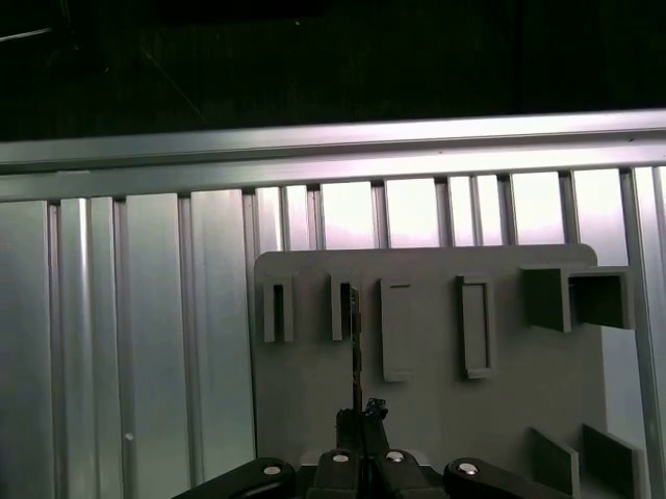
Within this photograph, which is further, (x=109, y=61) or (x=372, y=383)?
(x=109, y=61)

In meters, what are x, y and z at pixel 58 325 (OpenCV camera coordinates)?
(-0.164, 0.043, 0.243)

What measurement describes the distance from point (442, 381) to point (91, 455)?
0.213m

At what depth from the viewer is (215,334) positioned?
0.808ft

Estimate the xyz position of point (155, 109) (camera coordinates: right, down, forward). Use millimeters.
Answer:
(-465, -379, 1071)

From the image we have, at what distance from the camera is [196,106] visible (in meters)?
1.075

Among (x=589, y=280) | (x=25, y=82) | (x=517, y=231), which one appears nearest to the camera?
(x=589, y=280)

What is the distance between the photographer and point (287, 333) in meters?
0.231

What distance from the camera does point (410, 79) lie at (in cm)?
110.3

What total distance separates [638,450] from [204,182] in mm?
279

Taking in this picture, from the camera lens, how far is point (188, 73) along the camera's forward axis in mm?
1080

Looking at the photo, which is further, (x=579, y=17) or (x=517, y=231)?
(x=579, y=17)

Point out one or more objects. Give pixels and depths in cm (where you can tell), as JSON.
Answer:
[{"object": "plate", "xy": [427, 405], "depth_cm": 24.1}, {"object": "ram", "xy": [357, 343]}]

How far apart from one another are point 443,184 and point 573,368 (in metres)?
0.136

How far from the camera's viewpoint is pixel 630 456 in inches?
8.22

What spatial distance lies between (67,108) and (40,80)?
0.104m

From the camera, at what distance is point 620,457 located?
214 millimetres

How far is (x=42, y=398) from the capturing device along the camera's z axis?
241 mm
